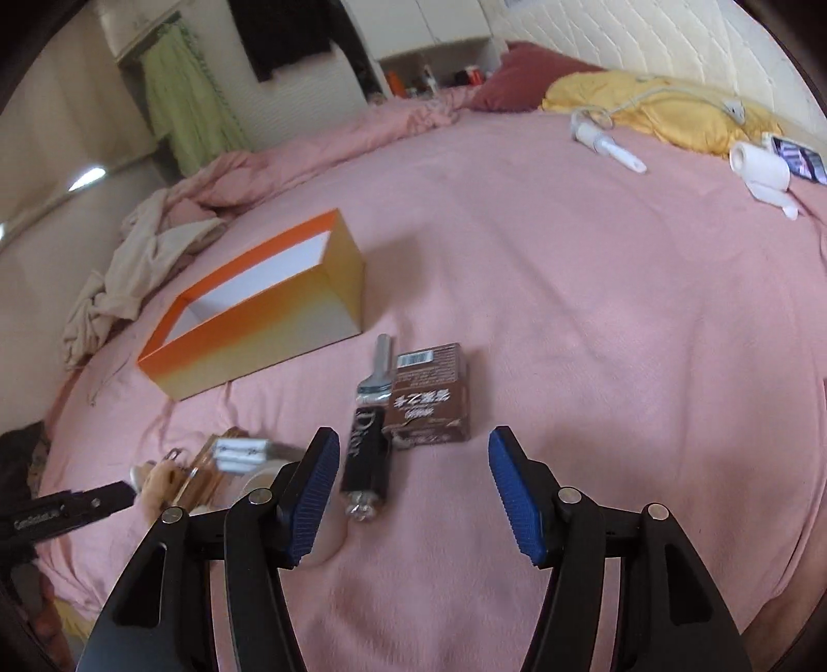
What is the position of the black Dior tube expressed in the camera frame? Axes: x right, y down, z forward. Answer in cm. -2.4, 5.3, 14.9
